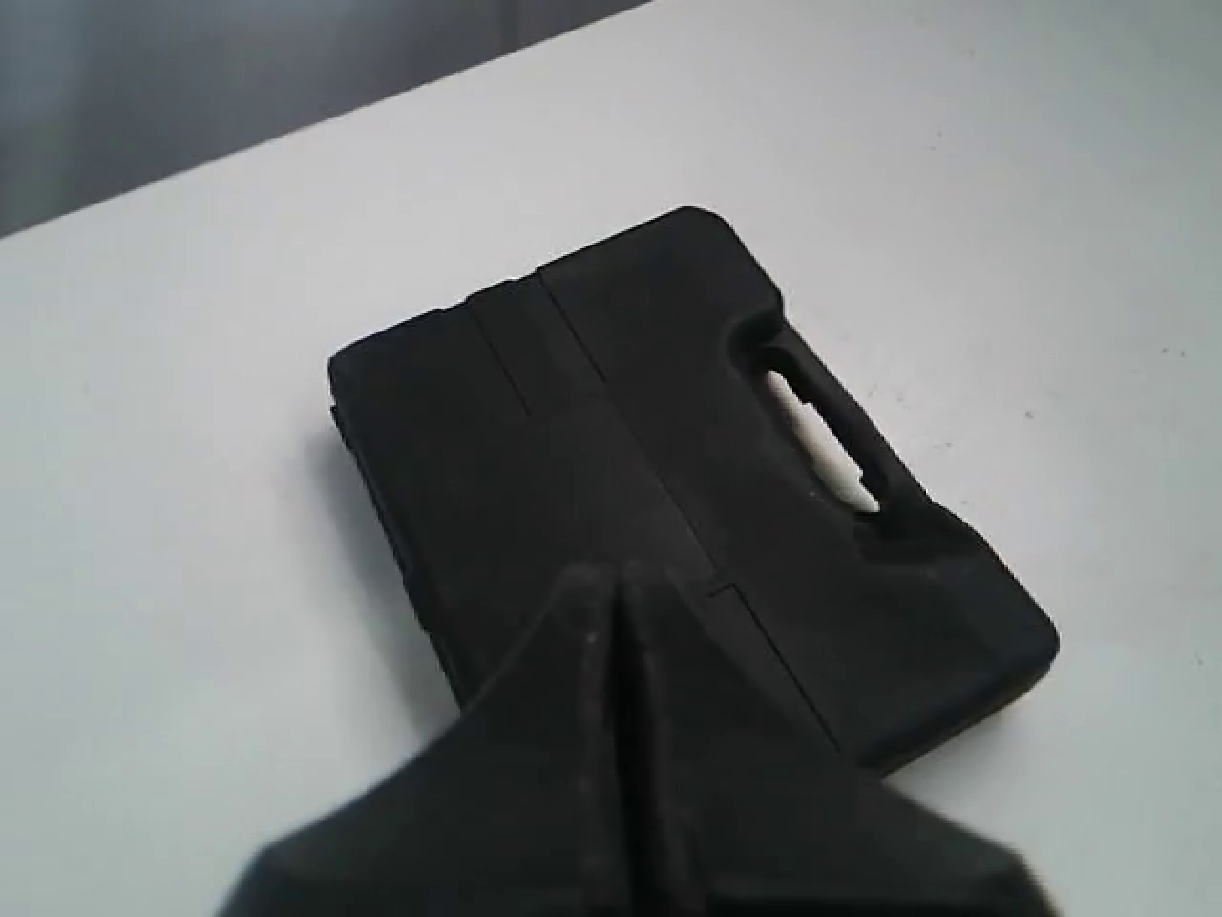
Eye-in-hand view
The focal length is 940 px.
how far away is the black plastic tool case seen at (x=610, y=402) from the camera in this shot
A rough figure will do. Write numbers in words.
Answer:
forty-one centimetres
